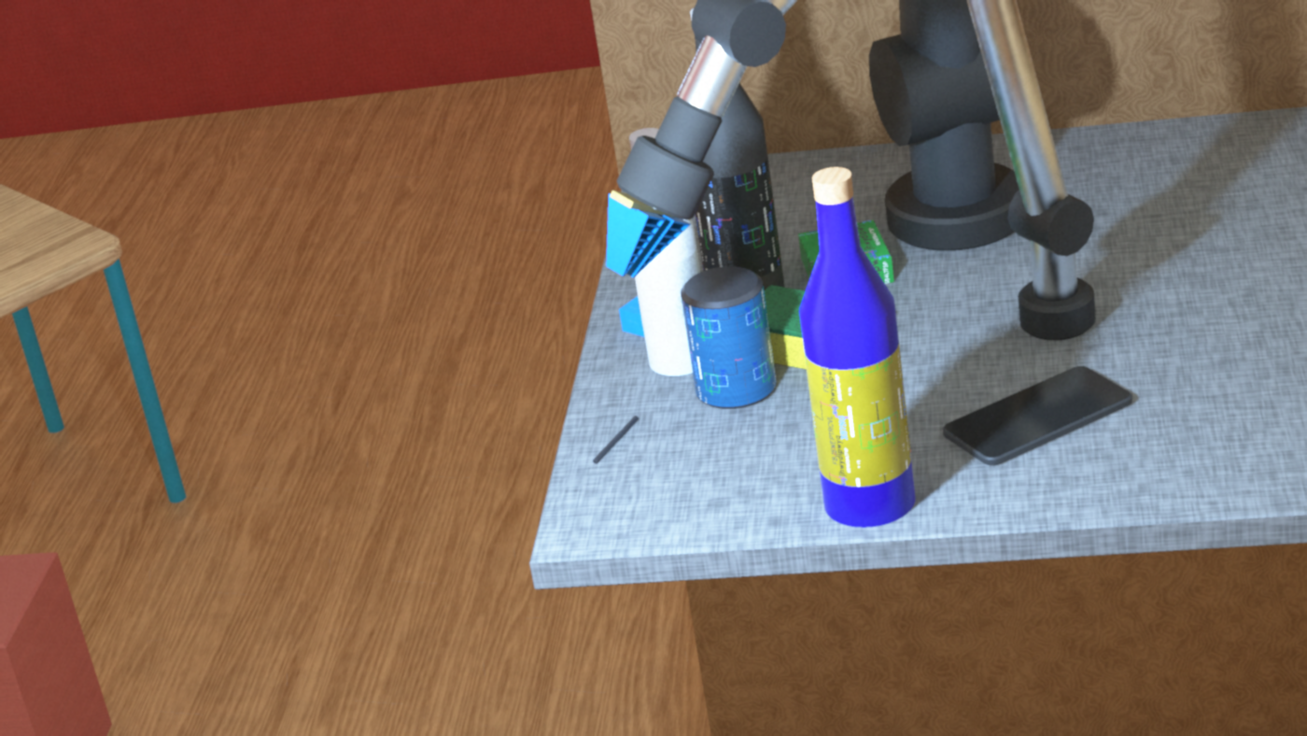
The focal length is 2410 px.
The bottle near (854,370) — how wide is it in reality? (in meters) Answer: Looks like 0.07 metres.
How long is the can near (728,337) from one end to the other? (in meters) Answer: 0.13 metres or so.
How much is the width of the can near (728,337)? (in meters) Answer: Roughly 0.07 metres.
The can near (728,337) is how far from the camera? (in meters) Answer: Depth: 2.13 metres.
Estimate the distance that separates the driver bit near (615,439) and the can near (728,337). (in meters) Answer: Around 0.14 metres.
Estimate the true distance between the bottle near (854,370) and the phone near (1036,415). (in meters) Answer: Around 0.24 metres.
